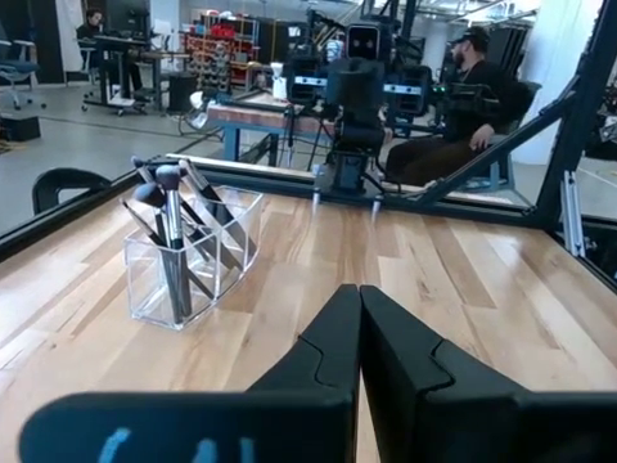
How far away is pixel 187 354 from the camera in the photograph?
1.135 feet

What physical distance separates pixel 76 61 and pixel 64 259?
5309 mm

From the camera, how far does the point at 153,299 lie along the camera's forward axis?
41.4 centimetres

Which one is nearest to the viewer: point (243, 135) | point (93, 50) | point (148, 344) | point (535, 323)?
point (148, 344)

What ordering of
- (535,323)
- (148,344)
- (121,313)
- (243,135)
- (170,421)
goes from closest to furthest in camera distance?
(170,421) → (148,344) → (121,313) → (535,323) → (243,135)

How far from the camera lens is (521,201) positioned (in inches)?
31.62

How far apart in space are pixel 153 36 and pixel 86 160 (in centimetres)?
184.8

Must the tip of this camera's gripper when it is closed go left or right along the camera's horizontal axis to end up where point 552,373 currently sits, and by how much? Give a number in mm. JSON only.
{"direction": "right", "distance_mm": 207}

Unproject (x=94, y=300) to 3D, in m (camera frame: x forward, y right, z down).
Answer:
(0.403, -0.204, 0.066)

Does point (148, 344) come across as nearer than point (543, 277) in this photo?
Yes

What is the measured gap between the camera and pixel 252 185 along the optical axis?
30.04 inches

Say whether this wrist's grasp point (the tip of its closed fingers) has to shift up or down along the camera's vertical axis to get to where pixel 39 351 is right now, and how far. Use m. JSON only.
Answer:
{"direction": "down", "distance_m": 0.074}

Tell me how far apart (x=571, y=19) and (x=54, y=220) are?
4.239 metres

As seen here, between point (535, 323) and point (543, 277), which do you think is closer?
point (535, 323)

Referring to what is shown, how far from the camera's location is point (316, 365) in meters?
0.064

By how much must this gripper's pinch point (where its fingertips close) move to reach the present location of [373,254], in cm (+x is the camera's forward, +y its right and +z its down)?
(45.8, 7.4, 1.1)

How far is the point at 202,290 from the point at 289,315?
0.289 feet

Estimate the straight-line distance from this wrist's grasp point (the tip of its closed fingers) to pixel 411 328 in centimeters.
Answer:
3.1

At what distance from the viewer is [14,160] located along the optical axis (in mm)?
3249

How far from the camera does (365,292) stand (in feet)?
0.329

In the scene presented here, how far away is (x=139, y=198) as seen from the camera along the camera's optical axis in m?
0.379

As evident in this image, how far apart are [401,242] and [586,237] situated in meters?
0.375

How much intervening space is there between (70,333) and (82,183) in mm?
334

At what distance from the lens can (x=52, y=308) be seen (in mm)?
385

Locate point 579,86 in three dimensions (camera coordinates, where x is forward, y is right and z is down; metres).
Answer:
(0.644, 0.432, -0.231)

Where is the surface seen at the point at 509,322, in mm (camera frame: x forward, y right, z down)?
(439, 218, 98)

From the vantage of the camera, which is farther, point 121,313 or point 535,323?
point 535,323
